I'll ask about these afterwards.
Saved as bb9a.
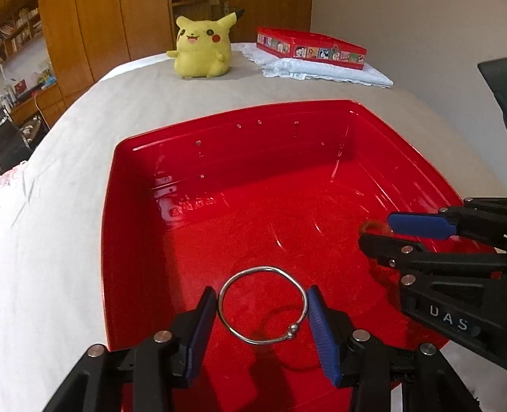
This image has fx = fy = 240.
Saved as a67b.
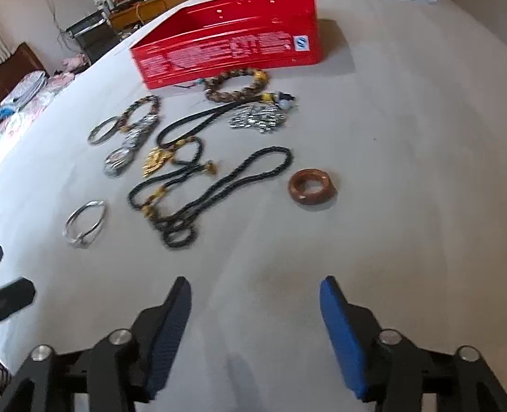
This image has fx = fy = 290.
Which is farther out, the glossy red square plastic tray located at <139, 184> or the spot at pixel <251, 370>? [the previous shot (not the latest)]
glossy red square plastic tray located at <139, 184>
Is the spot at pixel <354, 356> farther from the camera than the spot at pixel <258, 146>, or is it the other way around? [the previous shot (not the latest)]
spot at pixel <258, 146>
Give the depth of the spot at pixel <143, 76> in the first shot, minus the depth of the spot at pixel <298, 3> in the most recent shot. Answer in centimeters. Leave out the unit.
11.6
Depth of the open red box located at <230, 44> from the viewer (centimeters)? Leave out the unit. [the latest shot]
29.9
